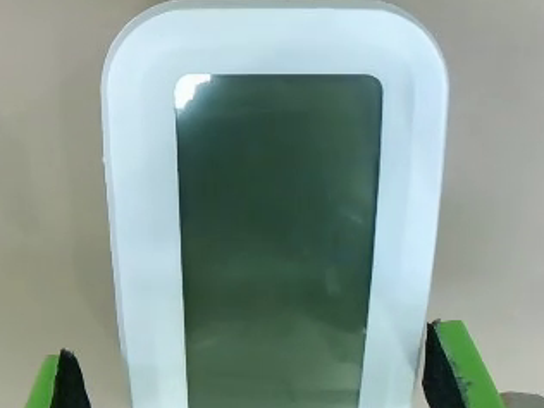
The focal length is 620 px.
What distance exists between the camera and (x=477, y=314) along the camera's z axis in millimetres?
192

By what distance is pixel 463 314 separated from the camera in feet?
0.626

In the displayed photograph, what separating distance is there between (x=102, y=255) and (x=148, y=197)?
0.060 metres

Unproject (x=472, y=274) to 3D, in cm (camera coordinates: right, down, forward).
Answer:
(6.2, 2.2, 18.6)

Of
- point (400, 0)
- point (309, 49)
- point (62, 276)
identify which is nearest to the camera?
point (309, 49)

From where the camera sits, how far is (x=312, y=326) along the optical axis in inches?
5.34

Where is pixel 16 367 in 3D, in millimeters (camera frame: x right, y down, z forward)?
(-83, 55, 188)

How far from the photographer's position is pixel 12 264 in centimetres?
17.4

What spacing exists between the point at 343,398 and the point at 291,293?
3.2 cm

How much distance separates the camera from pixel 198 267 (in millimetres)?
129

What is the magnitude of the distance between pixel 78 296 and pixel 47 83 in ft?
0.212

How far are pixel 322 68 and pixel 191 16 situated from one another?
1.04 inches

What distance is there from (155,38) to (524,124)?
0.112 m

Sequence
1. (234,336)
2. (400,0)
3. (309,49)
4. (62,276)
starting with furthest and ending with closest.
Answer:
(62,276) → (400,0) → (234,336) → (309,49)

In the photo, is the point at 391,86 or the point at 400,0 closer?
the point at 391,86

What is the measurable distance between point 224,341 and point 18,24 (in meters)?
0.097

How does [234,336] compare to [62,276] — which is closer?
[234,336]

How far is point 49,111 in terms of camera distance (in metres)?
0.159

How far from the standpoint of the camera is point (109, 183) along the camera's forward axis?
122 mm

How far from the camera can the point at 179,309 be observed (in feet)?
0.433

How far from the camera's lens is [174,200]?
123 mm

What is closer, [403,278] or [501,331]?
[403,278]

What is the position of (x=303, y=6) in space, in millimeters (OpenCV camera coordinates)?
(6, -37, 112)
